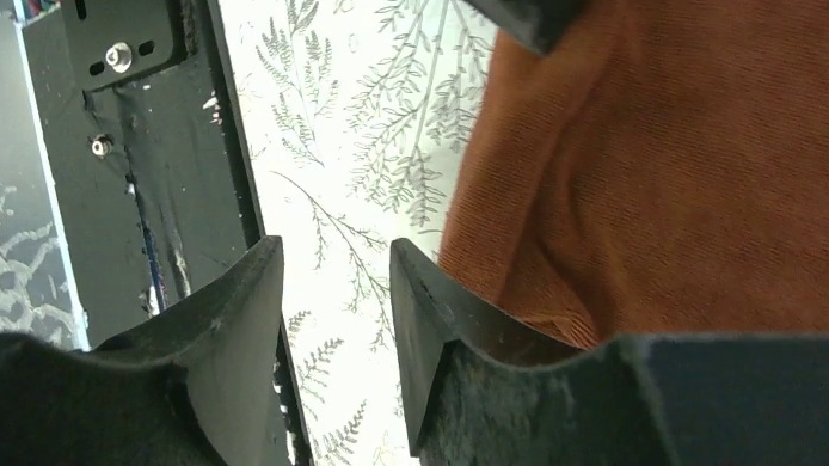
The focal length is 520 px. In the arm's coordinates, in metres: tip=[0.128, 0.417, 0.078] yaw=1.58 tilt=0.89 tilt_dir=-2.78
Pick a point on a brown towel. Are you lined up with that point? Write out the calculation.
Brown towel: at (644, 220)
Going straight down, the gripper lands at: (406, 215)
Gap right in the image ≈ 0.086 m
Gap up in the image ≈ 0.005 m
Image right, in the arm's axes = (cos(yaw), sin(yaw)) = (cos(1.58), sin(1.58)) = (-0.009, 1.000)
Image up, in the arm's axes = (-sin(yaw), cos(yaw)) = (-1.000, -0.009)
Move = gap right * image right + gap up * image up = 0.086 * (-0.009, 1.000) + 0.005 * (-1.000, -0.009) = (-0.006, 0.086) m
Goal = tip + move = (0.128, 0.417) + (-0.006, 0.086) = (0.122, 0.503) m
Distance to move = sqrt((-0.006)^2 + 0.086^2) = 0.086 m
Lined up (within 0.02 m)? 0.086 >= 0.02, so no
